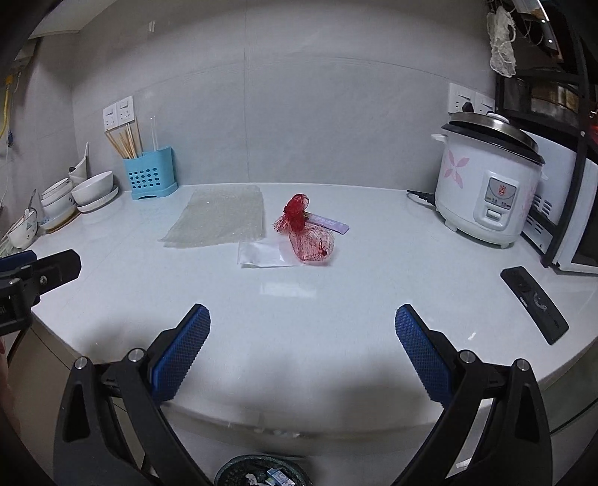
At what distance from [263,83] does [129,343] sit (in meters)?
0.575

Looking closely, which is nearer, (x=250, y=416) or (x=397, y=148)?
(x=250, y=416)

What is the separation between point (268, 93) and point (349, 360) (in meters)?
0.560

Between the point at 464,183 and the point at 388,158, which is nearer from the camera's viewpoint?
the point at 464,183

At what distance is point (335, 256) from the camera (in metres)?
0.332

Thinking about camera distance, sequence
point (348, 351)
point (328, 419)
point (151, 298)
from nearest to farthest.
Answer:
point (328, 419)
point (348, 351)
point (151, 298)

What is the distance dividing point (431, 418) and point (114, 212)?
0.779m

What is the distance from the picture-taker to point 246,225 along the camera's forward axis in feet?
1.324

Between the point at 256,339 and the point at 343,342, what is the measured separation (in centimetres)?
8.7

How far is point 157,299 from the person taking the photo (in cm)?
24.8

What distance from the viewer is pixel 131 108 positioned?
0.466 m

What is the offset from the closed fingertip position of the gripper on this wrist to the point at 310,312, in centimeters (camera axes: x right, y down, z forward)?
(0.5, 3.9, 11.6)

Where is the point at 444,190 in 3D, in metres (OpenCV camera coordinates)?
(0.283, -0.108, 0.396)

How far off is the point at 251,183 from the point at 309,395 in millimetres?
542

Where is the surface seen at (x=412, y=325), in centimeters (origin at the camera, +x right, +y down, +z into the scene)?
(4.8, 3.7, 9.0)

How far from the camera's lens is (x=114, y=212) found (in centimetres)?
49.3

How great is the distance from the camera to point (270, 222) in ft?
1.356

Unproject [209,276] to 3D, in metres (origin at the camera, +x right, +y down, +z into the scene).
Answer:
(-0.129, 0.044, 0.291)

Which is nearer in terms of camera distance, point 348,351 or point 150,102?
point 348,351

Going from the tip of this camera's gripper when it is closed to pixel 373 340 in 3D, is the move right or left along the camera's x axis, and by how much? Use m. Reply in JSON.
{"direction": "right", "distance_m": 0.069}

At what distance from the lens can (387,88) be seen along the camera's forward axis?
17.11 inches

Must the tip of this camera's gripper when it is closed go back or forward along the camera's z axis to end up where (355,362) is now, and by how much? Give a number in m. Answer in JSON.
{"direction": "forward", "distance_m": 0.062}

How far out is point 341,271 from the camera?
30.3 centimetres

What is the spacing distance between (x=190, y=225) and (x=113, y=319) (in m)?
0.239

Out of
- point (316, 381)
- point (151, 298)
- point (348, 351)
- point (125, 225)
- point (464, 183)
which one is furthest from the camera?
point (125, 225)

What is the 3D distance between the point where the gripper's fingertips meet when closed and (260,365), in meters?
0.105

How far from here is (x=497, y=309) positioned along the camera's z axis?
0.224 meters
